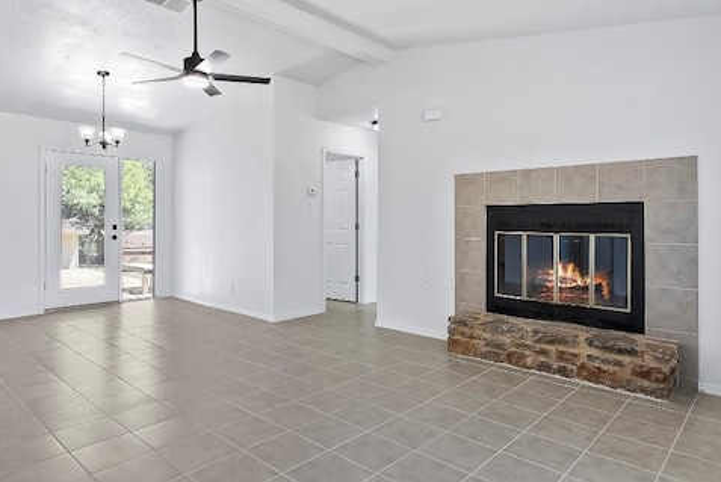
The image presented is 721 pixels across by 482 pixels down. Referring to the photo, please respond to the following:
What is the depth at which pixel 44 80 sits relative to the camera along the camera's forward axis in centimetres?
528

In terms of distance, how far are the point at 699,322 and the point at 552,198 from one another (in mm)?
1448

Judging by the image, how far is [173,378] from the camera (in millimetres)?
4027

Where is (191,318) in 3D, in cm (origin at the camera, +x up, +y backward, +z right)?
(-99, -635, -220)

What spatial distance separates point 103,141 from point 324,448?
4607 millimetres

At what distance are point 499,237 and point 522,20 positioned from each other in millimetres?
2003

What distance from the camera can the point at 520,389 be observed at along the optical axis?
392 centimetres

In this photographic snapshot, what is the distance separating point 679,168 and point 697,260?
0.71m

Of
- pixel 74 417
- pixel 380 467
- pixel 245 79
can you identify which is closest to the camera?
pixel 380 467

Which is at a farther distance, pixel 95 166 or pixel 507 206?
pixel 95 166

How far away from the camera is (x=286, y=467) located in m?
2.66

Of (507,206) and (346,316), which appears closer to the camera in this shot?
(507,206)

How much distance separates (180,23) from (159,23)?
18 centimetres

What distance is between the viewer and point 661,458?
2865 mm

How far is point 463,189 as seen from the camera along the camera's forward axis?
202 inches

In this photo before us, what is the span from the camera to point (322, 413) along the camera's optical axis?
338cm

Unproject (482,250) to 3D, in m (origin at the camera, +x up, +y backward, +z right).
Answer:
(-0.08, -5.04, 1.22)

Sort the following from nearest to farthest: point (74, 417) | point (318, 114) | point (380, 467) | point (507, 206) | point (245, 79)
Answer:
point (380, 467) → point (74, 417) → point (245, 79) → point (507, 206) → point (318, 114)

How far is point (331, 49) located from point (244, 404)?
11.4 feet

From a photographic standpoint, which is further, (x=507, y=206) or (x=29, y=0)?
(x=507, y=206)

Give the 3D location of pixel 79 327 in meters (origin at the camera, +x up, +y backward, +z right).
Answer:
(-1.02, -5.80, -3.36)

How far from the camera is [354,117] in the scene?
6.44 m

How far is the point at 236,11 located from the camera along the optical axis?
12.8 feet
